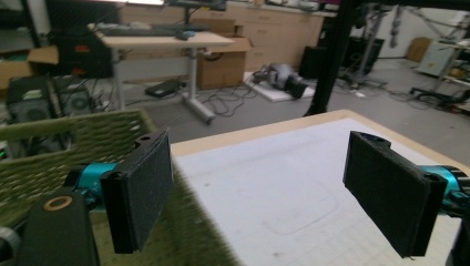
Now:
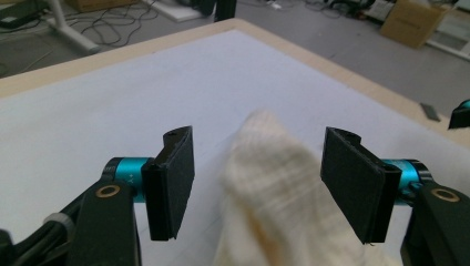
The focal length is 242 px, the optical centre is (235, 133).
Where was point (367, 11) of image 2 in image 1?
[461, 105]
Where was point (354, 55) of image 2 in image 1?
[447, 147]
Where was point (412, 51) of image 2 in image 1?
out of view
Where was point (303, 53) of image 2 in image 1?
[402, 139]
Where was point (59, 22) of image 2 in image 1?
[190, 96]
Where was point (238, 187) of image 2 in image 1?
hidden
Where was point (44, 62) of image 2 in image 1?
[176, 122]
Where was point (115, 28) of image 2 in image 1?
[225, 102]
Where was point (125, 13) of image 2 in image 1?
[232, 92]
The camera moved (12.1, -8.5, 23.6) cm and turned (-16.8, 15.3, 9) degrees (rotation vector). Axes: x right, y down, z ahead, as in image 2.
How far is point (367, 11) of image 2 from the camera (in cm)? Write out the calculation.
Same point in image 1: (461, 105)
Lens distortion: small
With the camera's turn undone = (461, 105) rotated by (16.8, -15.3, -9) degrees = (365, 13)
Disparity in x = 365 - 367 = -2 px, too small to triangulate
Estimated depth: about 288.8 cm
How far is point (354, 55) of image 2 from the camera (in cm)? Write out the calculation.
Same point in image 1: (447, 147)
Lens distortion: small
With the camera's turn undone = (447, 147) rotated by (16.8, -15.3, -9) degrees = (353, 54)
Disparity in x = 353 - 354 = -1 px, too small to triangulate
Estimated depth: about 208.9 cm
